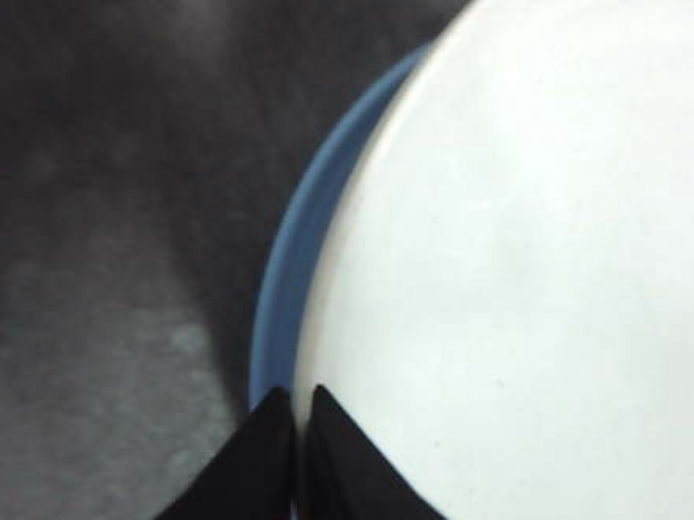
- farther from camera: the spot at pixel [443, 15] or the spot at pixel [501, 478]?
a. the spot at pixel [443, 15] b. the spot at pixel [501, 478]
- a
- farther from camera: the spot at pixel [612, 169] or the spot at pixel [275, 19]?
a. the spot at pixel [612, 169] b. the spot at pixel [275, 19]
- b
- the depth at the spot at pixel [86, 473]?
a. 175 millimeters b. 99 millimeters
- a
